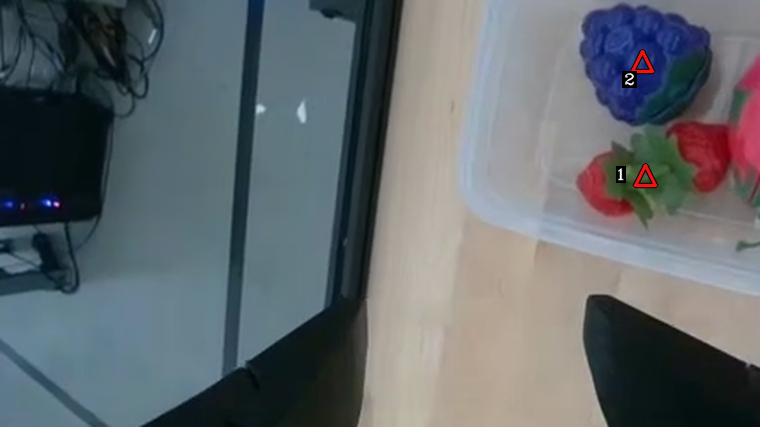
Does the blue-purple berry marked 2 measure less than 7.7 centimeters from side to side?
Yep

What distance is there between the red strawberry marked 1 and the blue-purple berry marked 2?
4.8 centimeters

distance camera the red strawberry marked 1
23.9 centimeters

